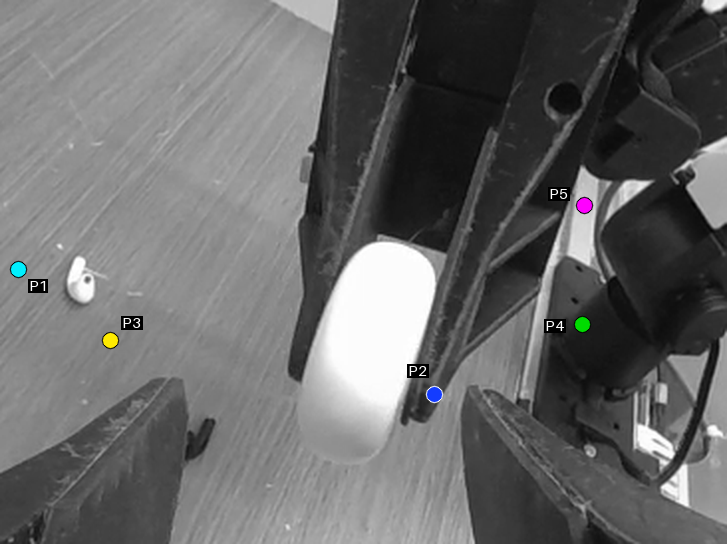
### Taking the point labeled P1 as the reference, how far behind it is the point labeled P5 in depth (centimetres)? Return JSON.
{"value_cm": 27.9}

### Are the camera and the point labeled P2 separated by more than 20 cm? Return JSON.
{"value": false}

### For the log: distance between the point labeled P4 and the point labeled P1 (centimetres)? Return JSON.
{"value_cm": 35.1}

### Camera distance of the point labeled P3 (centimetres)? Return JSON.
{"value_cm": 41.0}

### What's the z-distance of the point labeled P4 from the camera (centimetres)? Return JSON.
{"value_cm": 52.3}

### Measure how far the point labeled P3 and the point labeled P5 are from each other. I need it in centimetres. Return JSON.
{"value_cm": 44.6}

